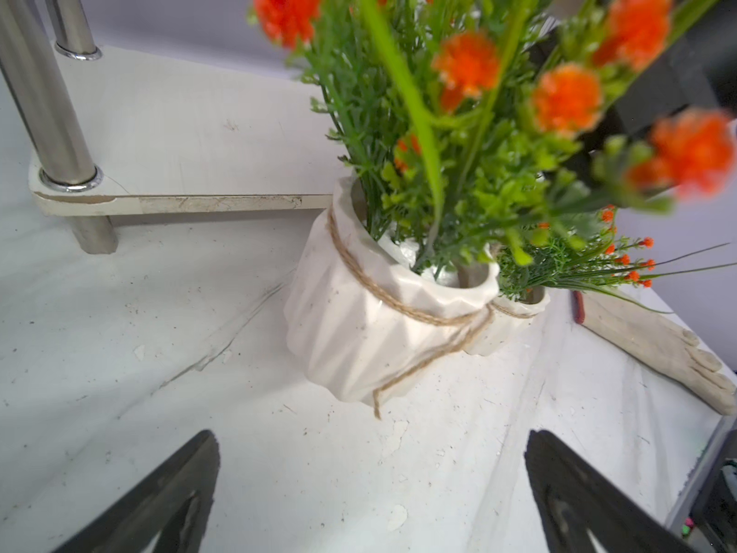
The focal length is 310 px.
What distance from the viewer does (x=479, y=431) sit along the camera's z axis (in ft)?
0.901

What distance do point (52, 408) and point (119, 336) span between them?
49 millimetres

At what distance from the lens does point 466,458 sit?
0.256 metres

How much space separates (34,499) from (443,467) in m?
0.248

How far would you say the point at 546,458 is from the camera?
0.088 meters

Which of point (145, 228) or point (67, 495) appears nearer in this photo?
point (67, 495)

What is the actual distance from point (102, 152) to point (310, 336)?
20.7 cm

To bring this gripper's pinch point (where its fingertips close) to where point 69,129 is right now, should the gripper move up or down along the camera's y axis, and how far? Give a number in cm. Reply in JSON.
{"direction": "up", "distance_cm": 12.9}

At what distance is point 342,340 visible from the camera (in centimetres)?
14.3

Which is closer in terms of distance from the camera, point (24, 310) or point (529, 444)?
point (529, 444)

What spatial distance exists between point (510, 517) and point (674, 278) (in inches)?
23.34

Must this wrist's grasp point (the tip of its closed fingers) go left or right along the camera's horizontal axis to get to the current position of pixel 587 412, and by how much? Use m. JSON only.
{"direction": "right", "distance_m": 0.235}

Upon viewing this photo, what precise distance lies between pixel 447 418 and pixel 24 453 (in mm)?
276

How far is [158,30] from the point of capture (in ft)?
1.441

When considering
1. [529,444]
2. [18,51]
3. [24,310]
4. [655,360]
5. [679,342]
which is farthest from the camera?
[679,342]

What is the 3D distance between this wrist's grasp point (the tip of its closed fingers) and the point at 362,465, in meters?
0.155

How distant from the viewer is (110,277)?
0.802 feet

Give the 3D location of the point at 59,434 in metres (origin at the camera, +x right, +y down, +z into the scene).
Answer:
(-0.178, 0.085, 0.186)

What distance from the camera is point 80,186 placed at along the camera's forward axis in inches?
8.03

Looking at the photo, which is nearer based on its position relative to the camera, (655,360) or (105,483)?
(105,483)

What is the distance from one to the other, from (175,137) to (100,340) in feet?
0.517

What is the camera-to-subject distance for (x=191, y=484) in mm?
81

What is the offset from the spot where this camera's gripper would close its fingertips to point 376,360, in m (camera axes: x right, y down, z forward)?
(0.000, -0.014, 0.045)

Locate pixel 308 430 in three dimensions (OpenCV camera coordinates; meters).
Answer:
(-0.043, 0.105, 0.230)

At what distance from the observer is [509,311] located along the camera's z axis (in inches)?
10.62

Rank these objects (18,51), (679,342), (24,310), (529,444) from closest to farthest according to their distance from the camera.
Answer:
1. (529,444)
2. (18,51)
3. (24,310)
4. (679,342)

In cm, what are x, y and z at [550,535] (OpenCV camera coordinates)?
(5.1, 6.7, 8.5)
